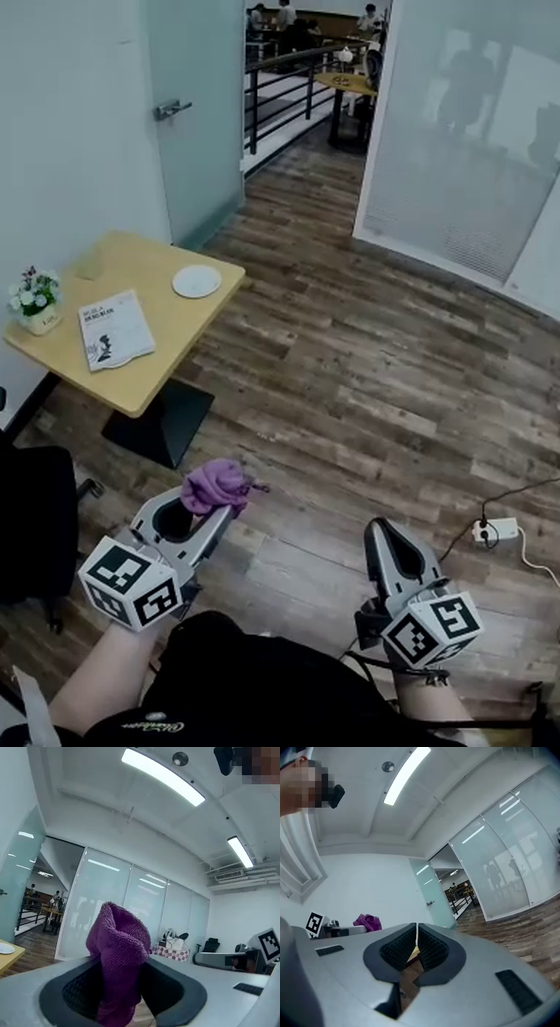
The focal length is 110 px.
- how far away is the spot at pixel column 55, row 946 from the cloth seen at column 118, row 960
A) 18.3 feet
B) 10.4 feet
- B
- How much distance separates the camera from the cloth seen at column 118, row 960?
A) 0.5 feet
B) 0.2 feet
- B
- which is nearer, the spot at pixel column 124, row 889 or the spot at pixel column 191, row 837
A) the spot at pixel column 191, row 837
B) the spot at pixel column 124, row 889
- B
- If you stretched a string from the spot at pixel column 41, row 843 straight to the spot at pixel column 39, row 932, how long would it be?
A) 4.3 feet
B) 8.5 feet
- B
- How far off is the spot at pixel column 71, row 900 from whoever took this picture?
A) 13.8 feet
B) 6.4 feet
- B
